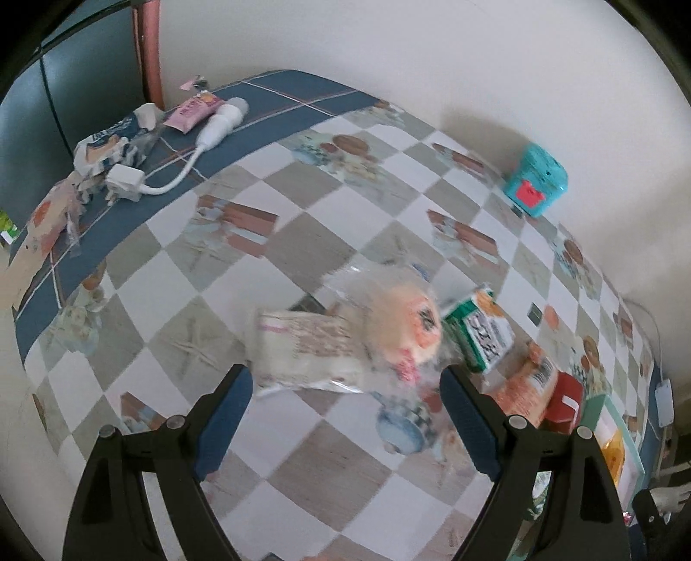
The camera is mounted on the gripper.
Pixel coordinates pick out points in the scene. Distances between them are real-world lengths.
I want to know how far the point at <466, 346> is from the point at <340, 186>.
0.201 metres
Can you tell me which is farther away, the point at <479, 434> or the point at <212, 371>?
the point at <212, 371>
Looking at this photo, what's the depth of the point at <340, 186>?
0.266 metres
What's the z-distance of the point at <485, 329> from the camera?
0.188 metres
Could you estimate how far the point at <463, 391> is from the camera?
0.086 metres
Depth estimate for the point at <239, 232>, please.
0.220 metres
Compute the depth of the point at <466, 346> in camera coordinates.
0.187 metres
